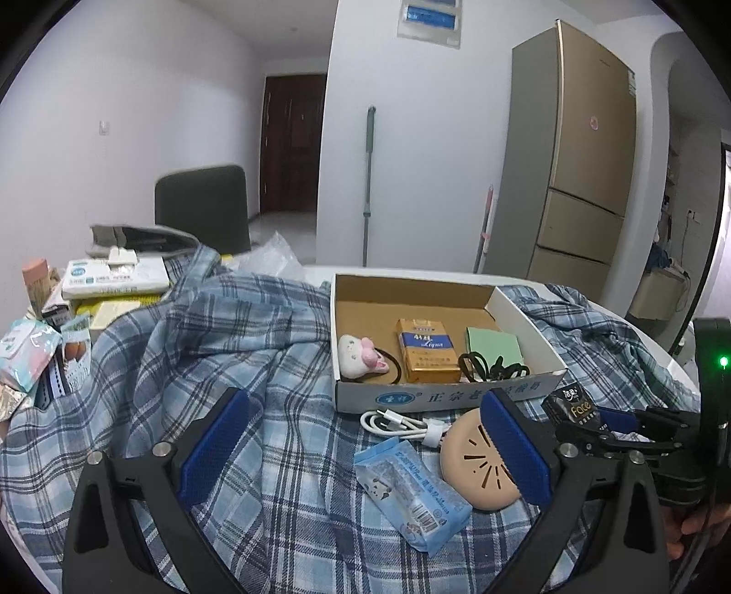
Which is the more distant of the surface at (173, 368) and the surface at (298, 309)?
surface at (298, 309)

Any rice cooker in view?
no

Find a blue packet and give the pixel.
(411, 496)

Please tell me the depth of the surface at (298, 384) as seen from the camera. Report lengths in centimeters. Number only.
24.9

